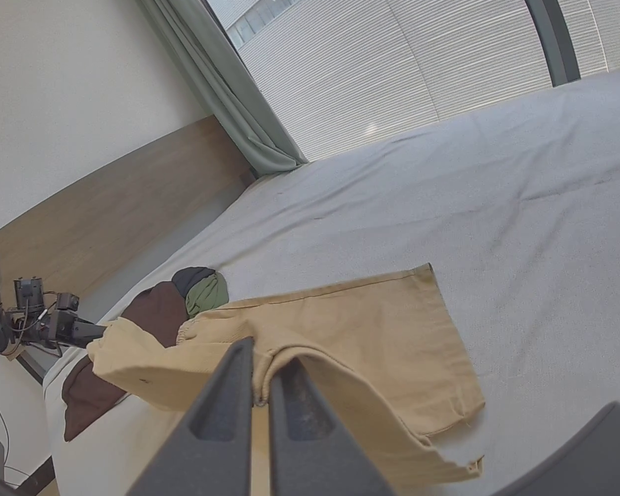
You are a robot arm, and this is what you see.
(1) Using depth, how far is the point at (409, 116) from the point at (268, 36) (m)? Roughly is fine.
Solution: 0.79 m
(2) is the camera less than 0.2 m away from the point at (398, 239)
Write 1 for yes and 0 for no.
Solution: 0
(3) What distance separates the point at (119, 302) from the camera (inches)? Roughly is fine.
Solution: 31 in
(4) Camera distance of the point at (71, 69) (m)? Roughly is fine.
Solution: 0.65 m
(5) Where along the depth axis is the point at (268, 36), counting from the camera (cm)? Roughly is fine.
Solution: 100 cm
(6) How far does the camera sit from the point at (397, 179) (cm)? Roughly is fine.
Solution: 68 cm
